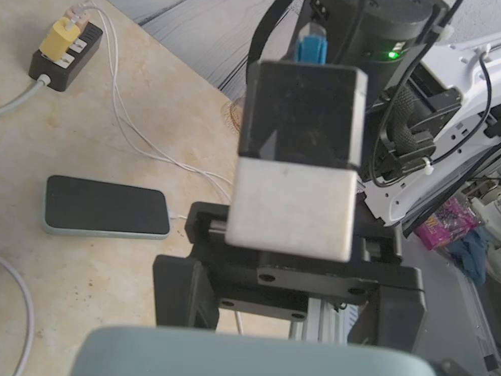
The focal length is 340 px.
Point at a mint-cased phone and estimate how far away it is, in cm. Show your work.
Position in the image: (107, 206)
Endpoints: (44, 204), (167, 210)
Size in pixels = sqrt((167 - 44)**2 + (210 - 204)**2) = 123 px
Real size ~ 14.3 cm
Distance = focal length * real size / size in pixels = 340 * 14.3 / 123 = 39.5 cm
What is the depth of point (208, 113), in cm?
66.7
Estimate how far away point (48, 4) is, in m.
0.57
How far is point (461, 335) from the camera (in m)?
0.74
